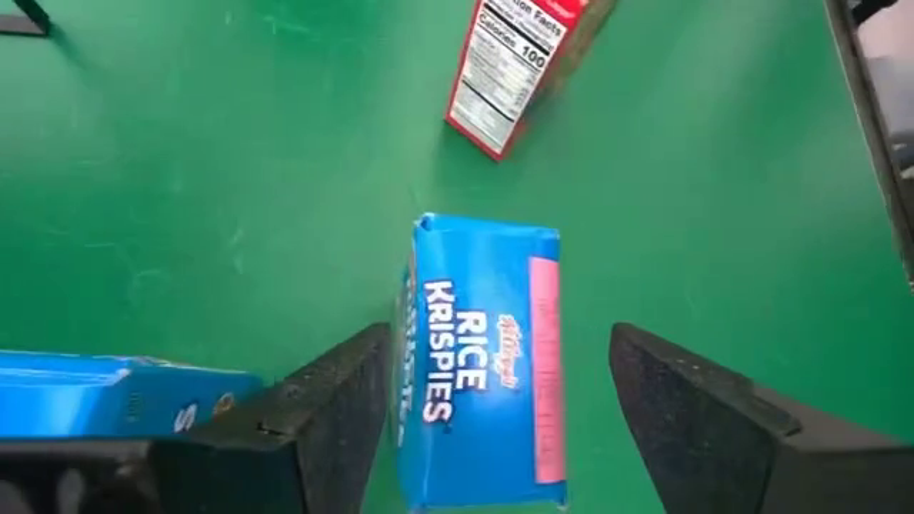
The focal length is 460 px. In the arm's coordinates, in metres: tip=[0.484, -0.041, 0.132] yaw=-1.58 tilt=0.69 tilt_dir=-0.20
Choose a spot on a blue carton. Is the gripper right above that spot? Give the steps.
Blue carton: pixel (477, 407)
Where the gripper would land: (503, 342)
Offset right in the image ≈ -0.008 m
Offset up in the image ≈ -0.015 m
Image right, in the arm's axes = (cos(yaw), sin(yaw)) = (cos(-1.58), sin(-1.58)) = (-0.009, -1.000)
Image up, in the arm's axes = (-sin(yaw), cos(yaw)) = (1.000, -0.009)
Move = offset right × image right + offset up × image up = -0.008 × (-0.009, -1.000) + (-0.015) × (1.000, -0.009) = (-0.015, 0.008) m
Target = tip + move = (0.484, -0.041) + (-0.015, 0.008) = (0.469, -0.033) m
Length of the move = √((-0.015)² + 0.008²) = 0.017 m
Lined up (within 0.02 m)? 0.017 < 0.02, so yes
